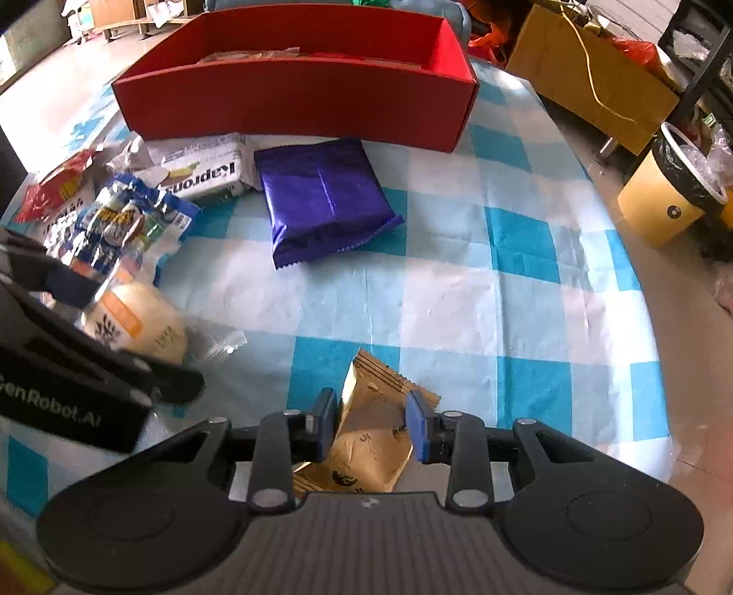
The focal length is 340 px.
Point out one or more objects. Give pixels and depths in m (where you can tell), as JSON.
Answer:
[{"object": "wooden cabinet", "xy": [591, 69], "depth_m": 0.508}, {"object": "blue checked tablecloth", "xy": [458, 284], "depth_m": 0.198}, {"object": "yellow bin", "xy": [669, 192]}, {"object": "purple packet", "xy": [321, 202], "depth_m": 0.192}, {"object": "red box", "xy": [298, 99], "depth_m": 0.203}, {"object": "gold snack packet", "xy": [371, 435], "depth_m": 0.132}]

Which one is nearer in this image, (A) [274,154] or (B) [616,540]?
(B) [616,540]

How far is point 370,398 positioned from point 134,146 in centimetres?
26.4

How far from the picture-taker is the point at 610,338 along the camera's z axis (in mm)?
198

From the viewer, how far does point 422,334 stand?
185mm

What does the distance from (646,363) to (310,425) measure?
0.227 m

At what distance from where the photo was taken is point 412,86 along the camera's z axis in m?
0.191

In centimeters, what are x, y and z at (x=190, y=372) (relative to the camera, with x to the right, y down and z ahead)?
(-7.9, 2.3, 13.4)

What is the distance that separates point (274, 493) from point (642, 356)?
0.806ft

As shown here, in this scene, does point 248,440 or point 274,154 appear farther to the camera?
point 274,154

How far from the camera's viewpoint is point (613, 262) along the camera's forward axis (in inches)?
8.39

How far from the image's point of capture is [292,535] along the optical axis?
46mm

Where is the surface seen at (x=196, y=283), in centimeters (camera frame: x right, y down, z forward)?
(-10.2, -2.2, 18.2)

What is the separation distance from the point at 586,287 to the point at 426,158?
0.507ft

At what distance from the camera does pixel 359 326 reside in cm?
18.3

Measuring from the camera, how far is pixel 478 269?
20.4 cm

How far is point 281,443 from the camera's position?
0.078 m

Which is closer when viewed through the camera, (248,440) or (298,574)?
(298,574)
